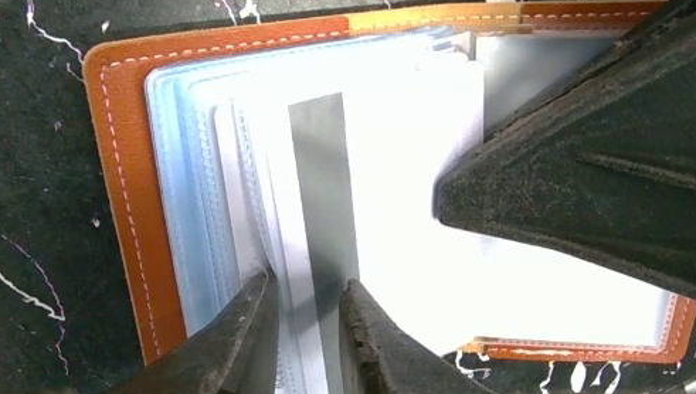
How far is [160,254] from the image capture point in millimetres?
142

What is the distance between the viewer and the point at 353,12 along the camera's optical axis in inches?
5.64

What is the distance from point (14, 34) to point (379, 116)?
7.8 cm

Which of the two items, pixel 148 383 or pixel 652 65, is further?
pixel 652 65

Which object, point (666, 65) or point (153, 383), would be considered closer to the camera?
point (153, 383)

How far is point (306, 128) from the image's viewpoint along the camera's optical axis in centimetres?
13.9

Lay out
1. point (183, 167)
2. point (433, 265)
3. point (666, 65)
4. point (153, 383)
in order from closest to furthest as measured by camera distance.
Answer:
1. point (153, 383)
2. point (666, 65)
3. point (183, 167)
4. point (433, 265)

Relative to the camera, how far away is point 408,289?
0.164 meters

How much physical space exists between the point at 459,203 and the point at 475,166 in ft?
0.035

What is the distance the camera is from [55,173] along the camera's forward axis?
0.131 meters

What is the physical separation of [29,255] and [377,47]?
9.4cm

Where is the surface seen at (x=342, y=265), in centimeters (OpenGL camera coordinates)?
(-0.2, -1.7, -15.5)

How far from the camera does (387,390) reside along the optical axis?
0.077 metres

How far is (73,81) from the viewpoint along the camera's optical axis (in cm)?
12.5

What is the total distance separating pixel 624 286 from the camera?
17.7 cm

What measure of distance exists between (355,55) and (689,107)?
0.227ft

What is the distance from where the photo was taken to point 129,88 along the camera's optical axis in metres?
0.128

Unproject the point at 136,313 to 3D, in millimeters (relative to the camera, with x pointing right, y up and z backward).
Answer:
(-52, -29, -147)

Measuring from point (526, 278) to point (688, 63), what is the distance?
7.5cm

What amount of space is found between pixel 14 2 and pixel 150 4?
2.6cm

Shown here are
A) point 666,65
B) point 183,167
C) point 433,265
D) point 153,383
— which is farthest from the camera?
point 433,265

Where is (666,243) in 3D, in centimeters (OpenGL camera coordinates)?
(6.8, -1.0, -13.3)

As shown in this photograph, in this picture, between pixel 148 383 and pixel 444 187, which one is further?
pixel 444 187
